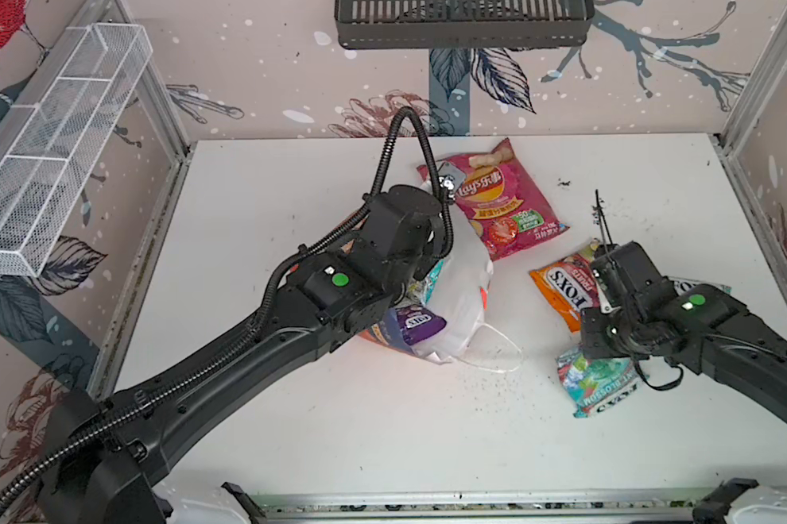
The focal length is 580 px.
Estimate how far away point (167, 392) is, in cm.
44.3
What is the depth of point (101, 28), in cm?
92.5
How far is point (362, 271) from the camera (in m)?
0.585
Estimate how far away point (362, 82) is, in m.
1.174
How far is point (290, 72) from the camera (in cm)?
114.6
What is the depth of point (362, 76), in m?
1.157
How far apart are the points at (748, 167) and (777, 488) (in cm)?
77.6
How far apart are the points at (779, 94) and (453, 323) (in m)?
0.795
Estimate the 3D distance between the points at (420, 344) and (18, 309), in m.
0.565
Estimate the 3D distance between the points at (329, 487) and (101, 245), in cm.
56.2
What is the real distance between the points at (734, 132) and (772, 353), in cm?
83.0
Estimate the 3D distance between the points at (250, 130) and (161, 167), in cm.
20.7
